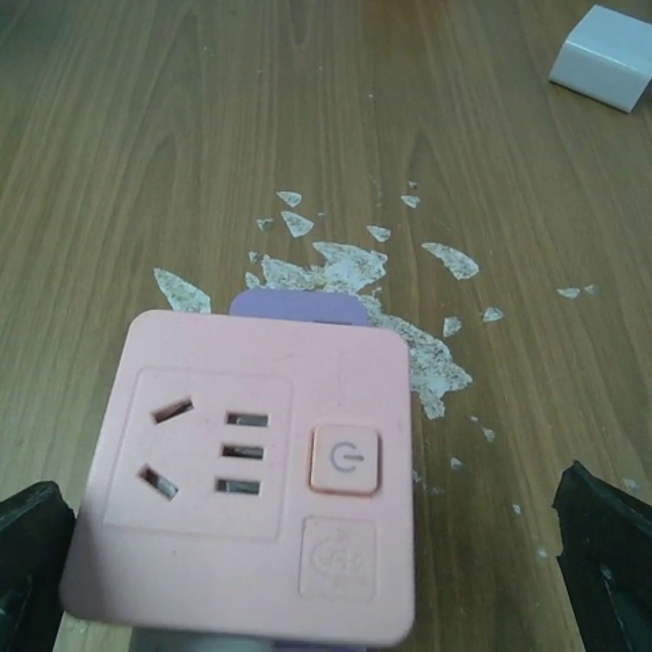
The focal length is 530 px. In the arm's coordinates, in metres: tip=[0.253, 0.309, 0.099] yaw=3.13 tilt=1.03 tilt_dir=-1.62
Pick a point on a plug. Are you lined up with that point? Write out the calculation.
Plug: at (247, 505)
Where the gripper would land, going straight down: (317, 510)
Offset right in the picture ≈ -0.013 m
Offset up in the picture ≈ 0.000 m
Picture right, in the arm's axes = (cos(yaw), sin(yaw)) = (cos(3.13), sin(3.13)) = (-1.000, 0.012)
Picture up, in the arm's axes = (-sin(yaw), cos(yaw)) = (-0.012, -1.000)
Move = offset right * picture right + offset up * picture up = -0.013 * (-1.000, 0.012) + 0.000 * (-0.012, -1.000) = (0.013, 0.000) m
Goal = tip + move = (0.253, 0.309) + (0.013, 0.000) = (0.266, 0.309) m
Length of the move = sqrt(0.013^2 + 0.000^2) = 0.013 m
Lined up (within 0.02 m)? 0.013 < 0.02, so yes
